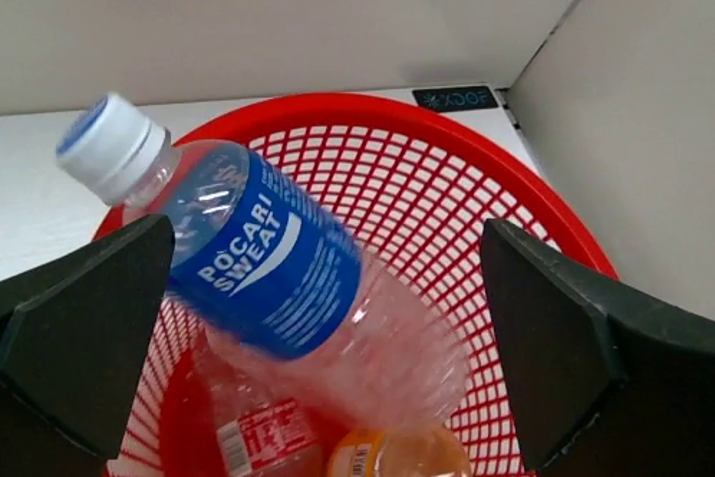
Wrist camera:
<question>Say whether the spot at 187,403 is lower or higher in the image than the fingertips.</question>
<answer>Lower.</answer>
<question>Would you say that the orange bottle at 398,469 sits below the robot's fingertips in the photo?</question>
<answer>Yes.</answer>
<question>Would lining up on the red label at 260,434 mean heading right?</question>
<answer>No.</answer>
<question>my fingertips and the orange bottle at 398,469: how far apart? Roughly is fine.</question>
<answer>0.21 meters.</answer>
